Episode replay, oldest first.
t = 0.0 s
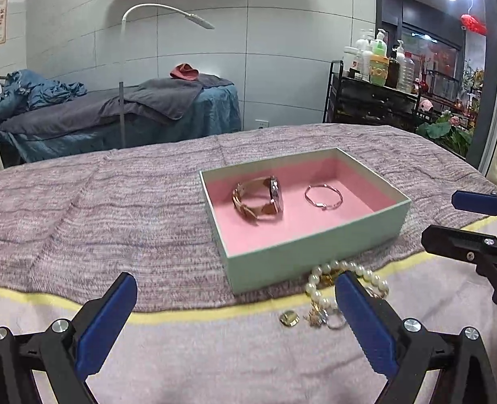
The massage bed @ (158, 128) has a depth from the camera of 85 centimetres.
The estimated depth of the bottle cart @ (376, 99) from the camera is 81 centimetres.
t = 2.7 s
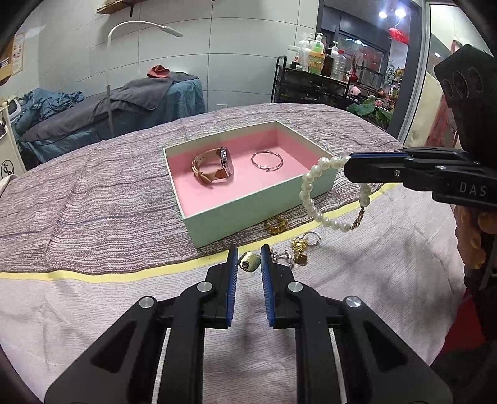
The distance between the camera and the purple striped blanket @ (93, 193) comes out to 24 centimetres.
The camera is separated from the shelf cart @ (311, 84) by 78 centimetres.
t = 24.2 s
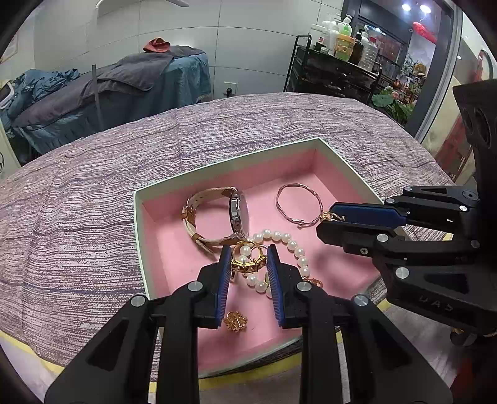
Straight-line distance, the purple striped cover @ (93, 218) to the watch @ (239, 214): 18 centimetres.
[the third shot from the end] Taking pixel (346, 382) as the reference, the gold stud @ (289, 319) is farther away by 5 centimetres.
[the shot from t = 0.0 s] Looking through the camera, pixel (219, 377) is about 14 centimetres away.
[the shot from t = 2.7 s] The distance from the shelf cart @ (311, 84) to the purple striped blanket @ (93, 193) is 96 centimetres.
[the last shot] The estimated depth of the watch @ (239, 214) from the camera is 15 centimetres.
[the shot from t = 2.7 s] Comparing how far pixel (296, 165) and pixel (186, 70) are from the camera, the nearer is pixel (296, 165).
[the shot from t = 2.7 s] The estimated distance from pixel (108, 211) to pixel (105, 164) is 14 centimetres.
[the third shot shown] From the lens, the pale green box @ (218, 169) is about 17 centimetres away.
